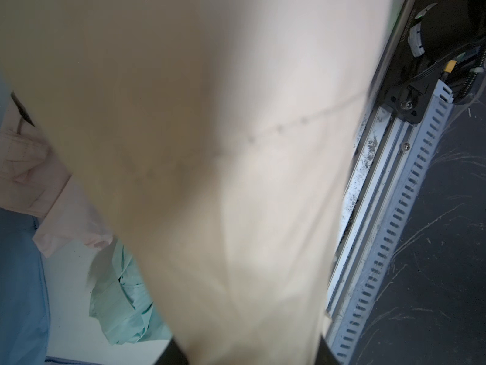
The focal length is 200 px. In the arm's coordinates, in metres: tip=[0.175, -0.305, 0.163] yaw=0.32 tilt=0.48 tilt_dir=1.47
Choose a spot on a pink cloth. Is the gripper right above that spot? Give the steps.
Pink cloth: pixel (29, 184)
Going straight down, the gripper lands at: (221, 223)
Offset right in the picture ≈ -0.154 m
Offset up in the picture ≈ 0.047 m
Picture right, in the arm's axes = (cos(yaw), sin(yaw)) = (cos(0.32), sin(0.32)) = (0.949, 0.315)
Picture up, in the arm's axes = (-sin(yaw), cos(yaw)) = (-0.315, 0.949)
Move = offset right × picture right + offset up × picture up = -0.154 × (0.949, 0.315) + 0.047 × (-0.315, 0.949) = (-0.161, -0.004) m
Goal = tip + move = (0.175, -0.305) + (-0.161, -0.004) = (0.014, -0.309) m
Length of the move = √((-0.161)² + (-0.004)²) = 0.161 m
Lined up (within 0.02 m)? 0.161 ≥ 0.02, so no
